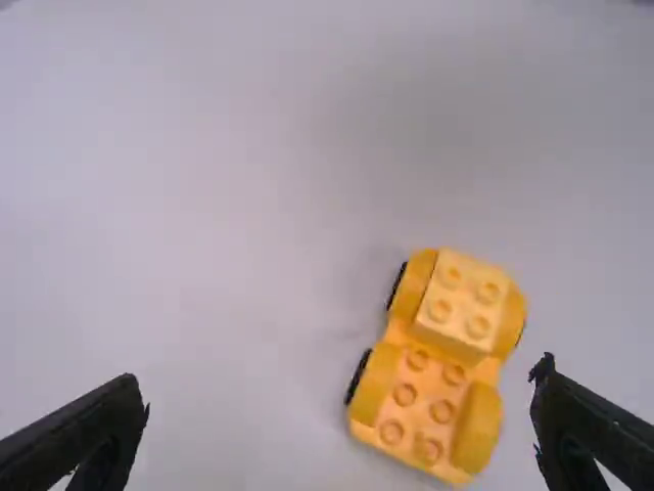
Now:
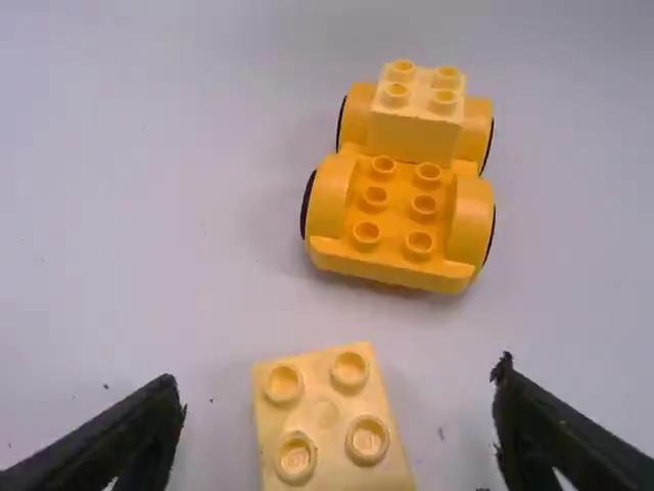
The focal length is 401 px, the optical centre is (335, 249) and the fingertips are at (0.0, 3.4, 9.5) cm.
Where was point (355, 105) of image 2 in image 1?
[410, 285]
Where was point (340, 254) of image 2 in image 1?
[370, 442]
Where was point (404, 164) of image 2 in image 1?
[437, 360]
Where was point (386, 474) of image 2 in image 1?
out of view
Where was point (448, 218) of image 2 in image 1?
[460, 426]
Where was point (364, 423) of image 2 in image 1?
out of view
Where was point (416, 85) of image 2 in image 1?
[460, 298]
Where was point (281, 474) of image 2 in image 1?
out of view
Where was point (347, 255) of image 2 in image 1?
[375, 444]
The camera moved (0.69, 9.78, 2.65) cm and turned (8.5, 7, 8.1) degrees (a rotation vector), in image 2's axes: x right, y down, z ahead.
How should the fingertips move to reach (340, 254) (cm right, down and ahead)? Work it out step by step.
Same point in image 1: (370, 442)
Lens distortion: small
With the camera's turn undone = (370, 442) rotated by (-8.5, -7, -8.1) degrees = (355, 515)
Shift in y = 515 - 254 = 261 px
Pixels from centre = 515 - 249 = 266 px
Depth = (focal length * move down - pixels from centre * move ahead) / shift = (401 * 9.78 - 266 * 2.65) / 261 = (3921.78 - 704.9) / 261 = 3216.88 / 261 = 12.3 cm
Right of the camera = (x - centre x) * depth / focal length = (340 - 335) * 12.3 / 401 = 0.2 cm
Down from the camera = (y - centre y) * depth / focal length = (254 - 249) * 12.3 / 401 = 0.2 cm
From the fingertips = (right, down, depth) - fingertips = (0.2, 0.2, 12.3) - (0.0, 3.4, 9.5) = (0.2, -3.2, 2.8) cm
Would closing now pinch that exact spot? no
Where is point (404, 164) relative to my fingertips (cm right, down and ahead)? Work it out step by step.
Same point in image 1: (437, 360)
Lens distortion: small
With the camera's turn undone = (437, 360) rotated by (-8.5, -7, -8.1) degrees = (409, 410)
Shift in y = 410 - 164 = 246 px
Pixels from centre = 410 - 249 = 161 px
Depth = (focal length * move down - pixels from centre * move ahead) / shift = (401 * 9.78 - 161 * 2.65) / 246 = (3921.78 - 426.65) / 246 = 3495.13 / 246 = 14.2 cm
Right of the camera = (x - centre x) * depth / focal length = (404 - 335) * 14.2 / 401 = 2.4 cm
Down from the camera = (y - centre y) * depth / focal length = (164 - 249) * 14.2 / 401 = -3.0 cm
From the fingertips = (right, down, depth) - fingertips = (2.4, -3.0, 14.2) - (0.0, 3.4, 9.5) = (2.4, -6.4, 4.7) cm
Would closing now pinch that exact spot? no
